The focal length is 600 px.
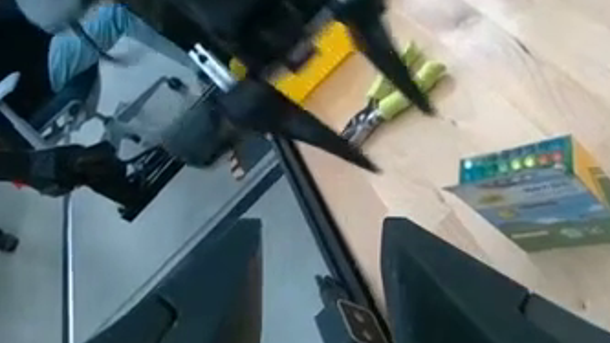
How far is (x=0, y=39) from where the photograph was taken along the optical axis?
2134 mm

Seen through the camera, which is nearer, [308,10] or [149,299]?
[149,299]

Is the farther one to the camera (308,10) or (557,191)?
(557,191)

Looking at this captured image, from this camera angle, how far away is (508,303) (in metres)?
0.074

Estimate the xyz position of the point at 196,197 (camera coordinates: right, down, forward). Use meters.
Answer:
(-0.451, 0.104, 2.460)

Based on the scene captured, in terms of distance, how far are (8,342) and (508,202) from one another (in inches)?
126.53

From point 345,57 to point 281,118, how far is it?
369 mm

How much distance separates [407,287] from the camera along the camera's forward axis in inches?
3.62

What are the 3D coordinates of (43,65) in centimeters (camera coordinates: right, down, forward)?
(-102.7, -41.6, 225.6)

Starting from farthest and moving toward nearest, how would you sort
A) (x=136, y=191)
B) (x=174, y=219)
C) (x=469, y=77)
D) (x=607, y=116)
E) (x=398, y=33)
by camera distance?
(x=174, y=219), (x=136, y=191), (x=398, y=33), (x=469, y=77), (x=607, y=116)

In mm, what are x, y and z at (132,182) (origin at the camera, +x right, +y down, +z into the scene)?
(-253, 16, 862)

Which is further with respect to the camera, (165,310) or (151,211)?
(151,211)

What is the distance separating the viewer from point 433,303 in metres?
0.082

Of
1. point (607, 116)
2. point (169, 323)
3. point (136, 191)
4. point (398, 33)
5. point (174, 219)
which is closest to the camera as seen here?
point (169, 323)

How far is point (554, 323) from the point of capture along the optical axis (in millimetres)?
69

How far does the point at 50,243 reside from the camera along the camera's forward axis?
3.250 m

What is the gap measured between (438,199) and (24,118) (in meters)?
2.161

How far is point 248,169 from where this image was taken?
7.506 feet

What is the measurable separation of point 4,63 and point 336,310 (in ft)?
7.038

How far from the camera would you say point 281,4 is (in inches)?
12.44

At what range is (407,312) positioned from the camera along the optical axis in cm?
9.3

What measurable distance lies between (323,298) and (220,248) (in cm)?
40.6

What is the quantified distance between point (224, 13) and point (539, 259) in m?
0.281
